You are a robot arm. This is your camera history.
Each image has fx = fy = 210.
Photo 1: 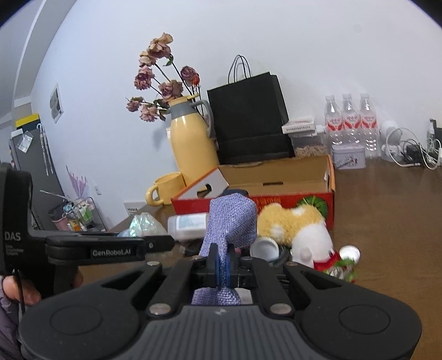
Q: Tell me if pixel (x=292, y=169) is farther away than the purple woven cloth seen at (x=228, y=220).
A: Yes
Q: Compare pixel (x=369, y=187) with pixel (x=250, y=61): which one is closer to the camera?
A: Pixel (x=369, y=187)
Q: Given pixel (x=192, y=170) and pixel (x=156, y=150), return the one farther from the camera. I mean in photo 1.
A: Pixel (x=156, y=150)
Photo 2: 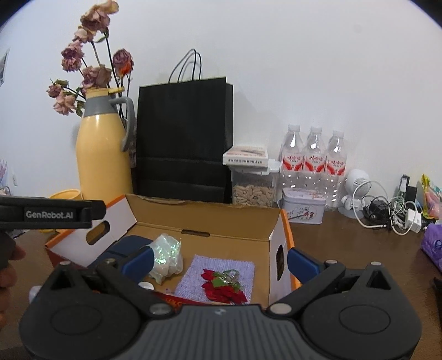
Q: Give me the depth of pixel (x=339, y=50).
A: Roughly 40.1 centimeters
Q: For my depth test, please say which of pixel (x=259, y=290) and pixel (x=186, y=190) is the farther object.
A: Pixel (x=186, y=190)
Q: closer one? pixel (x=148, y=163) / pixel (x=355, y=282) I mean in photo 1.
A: Pixel (x=355, y=282)
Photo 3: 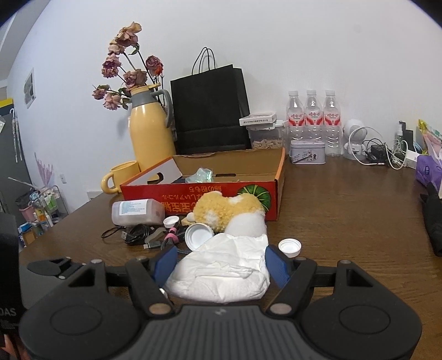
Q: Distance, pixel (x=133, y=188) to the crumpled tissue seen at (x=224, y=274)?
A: Roughly 34.0 centimeters
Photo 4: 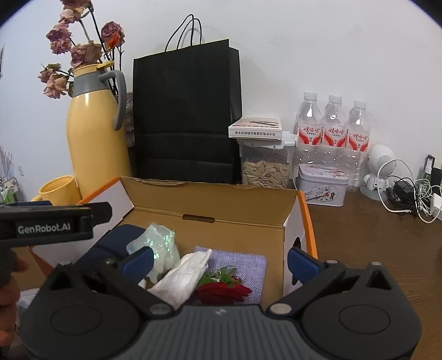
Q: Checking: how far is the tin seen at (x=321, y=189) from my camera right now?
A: Roughly 37.7 centimeters
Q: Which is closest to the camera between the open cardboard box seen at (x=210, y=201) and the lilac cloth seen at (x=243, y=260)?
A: The lilac cloth
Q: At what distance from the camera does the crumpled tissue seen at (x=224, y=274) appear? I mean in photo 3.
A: Roughly 11.6 centimeters
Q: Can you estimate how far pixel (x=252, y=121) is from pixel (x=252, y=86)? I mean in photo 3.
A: Roughly 20.1 centimeters
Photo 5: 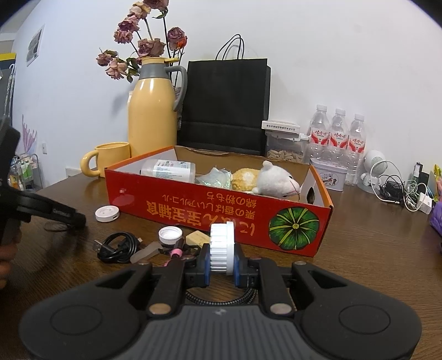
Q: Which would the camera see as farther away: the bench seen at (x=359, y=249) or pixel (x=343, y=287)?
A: The bench seen at (x=359, y=249)
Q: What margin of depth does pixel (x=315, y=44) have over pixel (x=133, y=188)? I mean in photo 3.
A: Roughly 9.8 centimeters
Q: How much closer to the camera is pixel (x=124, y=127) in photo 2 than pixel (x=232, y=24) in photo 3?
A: 10.5 centimeters
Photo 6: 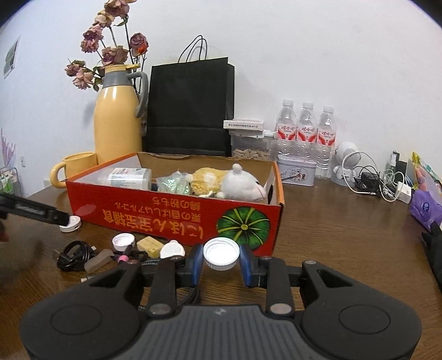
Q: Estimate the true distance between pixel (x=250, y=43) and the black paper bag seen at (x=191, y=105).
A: Roughly 29.4 centimeters
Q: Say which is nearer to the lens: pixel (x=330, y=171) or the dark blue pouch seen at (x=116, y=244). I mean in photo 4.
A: The dark blue pouch seen at (x=116, y=244)
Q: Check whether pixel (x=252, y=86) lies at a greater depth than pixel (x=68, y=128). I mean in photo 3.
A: No
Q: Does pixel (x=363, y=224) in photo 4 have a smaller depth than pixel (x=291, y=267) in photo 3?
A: No
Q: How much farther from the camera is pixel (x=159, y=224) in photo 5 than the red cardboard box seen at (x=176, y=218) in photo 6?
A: 4.8 centimeters
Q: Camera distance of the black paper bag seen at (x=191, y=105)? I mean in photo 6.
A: Roughly 53.0 centimeters
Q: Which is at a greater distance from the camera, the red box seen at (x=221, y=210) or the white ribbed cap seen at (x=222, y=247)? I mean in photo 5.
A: The red box
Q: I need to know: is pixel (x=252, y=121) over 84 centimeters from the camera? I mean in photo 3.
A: No
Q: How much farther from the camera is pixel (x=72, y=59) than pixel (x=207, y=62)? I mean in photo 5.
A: Roughly 25.1 centimeters
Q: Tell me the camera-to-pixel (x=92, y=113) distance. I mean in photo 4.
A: Roughly 32.4 centimeters
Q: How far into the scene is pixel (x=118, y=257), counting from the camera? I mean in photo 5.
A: Roughly 19.7 centimeters
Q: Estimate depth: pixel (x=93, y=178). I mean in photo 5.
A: Roughly 45.2 centimeters
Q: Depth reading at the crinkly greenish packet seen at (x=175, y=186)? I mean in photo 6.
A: Roughly 32.7 centimeters
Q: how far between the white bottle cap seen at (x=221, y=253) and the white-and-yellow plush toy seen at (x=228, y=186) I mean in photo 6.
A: Roughly 15.2 centimeters
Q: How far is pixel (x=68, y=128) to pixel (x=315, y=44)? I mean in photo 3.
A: Roughly 152.5 centimeters
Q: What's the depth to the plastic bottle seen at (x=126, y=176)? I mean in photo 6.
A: Roughly 28.6 centimeters
